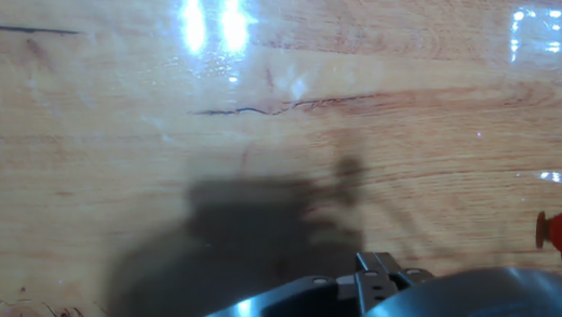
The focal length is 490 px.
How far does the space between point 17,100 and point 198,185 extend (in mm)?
154

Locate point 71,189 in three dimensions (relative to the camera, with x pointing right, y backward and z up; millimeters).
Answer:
(-169, -401, -25)

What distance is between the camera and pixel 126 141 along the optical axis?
401mm

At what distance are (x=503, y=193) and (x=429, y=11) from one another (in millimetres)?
181

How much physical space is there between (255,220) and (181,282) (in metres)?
0.083

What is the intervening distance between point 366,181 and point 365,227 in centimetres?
4.3

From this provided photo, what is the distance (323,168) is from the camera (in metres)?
0.427

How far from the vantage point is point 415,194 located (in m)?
0.443

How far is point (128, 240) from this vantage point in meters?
0.413

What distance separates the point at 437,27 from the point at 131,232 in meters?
0.314

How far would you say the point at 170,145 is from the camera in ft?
1.333

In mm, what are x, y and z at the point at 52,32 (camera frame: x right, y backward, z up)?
(-177, -383, 97)

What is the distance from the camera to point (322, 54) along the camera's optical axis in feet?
1.355

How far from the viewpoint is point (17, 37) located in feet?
1.245

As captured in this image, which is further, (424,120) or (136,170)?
(424,120)

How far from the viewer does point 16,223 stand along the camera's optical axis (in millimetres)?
399

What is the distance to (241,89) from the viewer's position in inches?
16.05

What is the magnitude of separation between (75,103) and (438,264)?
1.138 feet

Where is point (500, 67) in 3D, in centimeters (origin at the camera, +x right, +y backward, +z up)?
(19.8, -43.6, 8.2)

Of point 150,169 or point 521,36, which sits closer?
point 150,169
